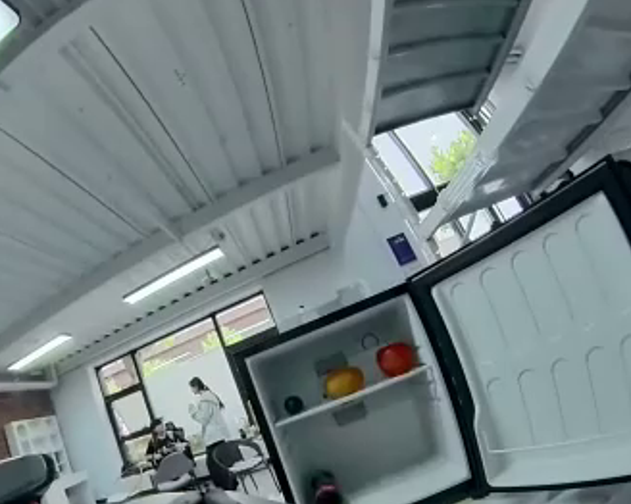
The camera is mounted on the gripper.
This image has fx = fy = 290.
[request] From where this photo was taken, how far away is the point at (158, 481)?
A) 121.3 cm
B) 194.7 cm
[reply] B)
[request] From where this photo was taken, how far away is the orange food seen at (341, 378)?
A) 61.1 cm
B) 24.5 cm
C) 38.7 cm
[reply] A)
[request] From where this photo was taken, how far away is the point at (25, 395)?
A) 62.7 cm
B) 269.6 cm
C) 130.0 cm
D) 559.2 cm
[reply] B)
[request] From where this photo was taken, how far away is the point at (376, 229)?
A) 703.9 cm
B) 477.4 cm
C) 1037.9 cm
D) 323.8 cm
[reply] B)
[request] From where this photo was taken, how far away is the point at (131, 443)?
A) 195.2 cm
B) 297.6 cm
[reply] B)
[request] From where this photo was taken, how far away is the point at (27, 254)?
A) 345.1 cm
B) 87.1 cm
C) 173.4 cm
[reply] C)
